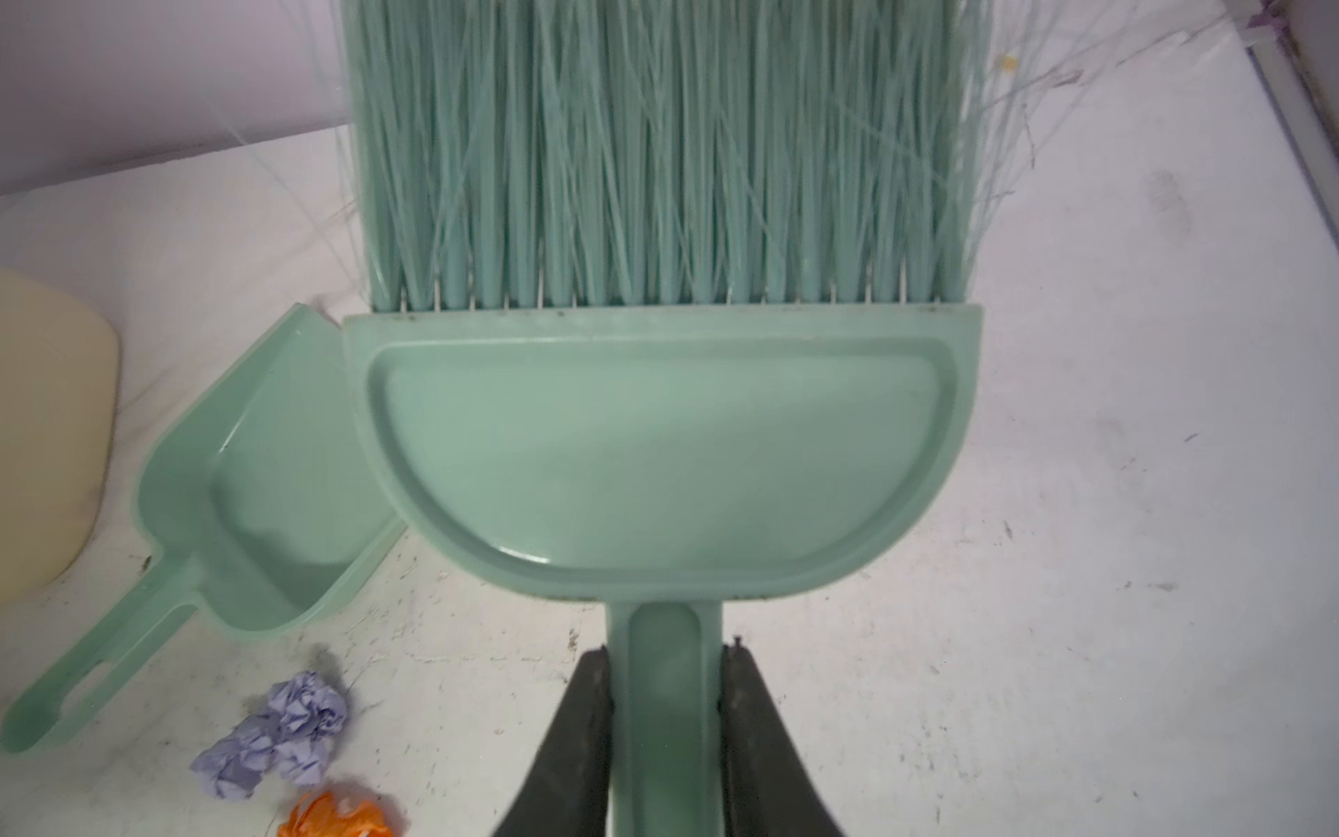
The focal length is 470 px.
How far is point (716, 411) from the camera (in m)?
0.09
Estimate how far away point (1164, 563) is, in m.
0.19
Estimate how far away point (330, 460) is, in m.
0.26
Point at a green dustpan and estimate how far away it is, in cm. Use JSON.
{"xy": [272, 527], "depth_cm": 25.7}
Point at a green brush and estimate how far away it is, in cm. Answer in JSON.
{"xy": [676, 196], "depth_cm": 9.0}
